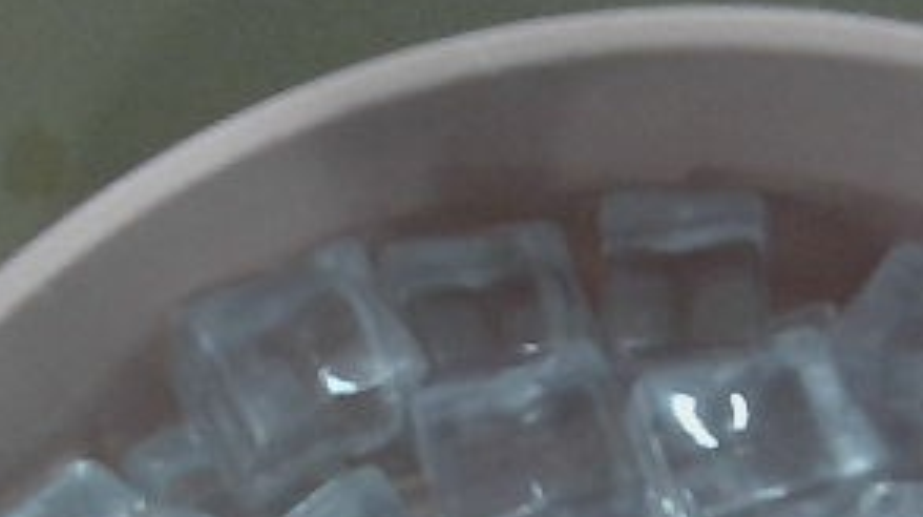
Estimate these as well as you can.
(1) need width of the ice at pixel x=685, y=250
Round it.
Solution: 2 cm
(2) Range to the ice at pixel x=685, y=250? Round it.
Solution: 17 cm
